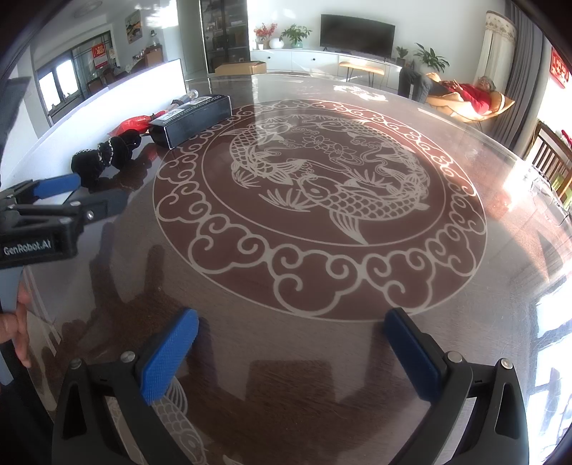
The distance from the camera to the spot at pixel column 360, row 117 is 0.264 m.
Between the spot at pixel column 356, row 303 and the spot at pixel column 448, row 352, the one that lies farther from the camera is the spot at pixel column 356, row 303.
The segment joining the round dark table near column 447, row 286 and the spot at pixel column 143, row 254 has a length of 0.217 m.
Subtracting the depth of the spot at pixel column 143, row 254 from that of the spot at pixel column 123, row 118 gives 0.081 m.
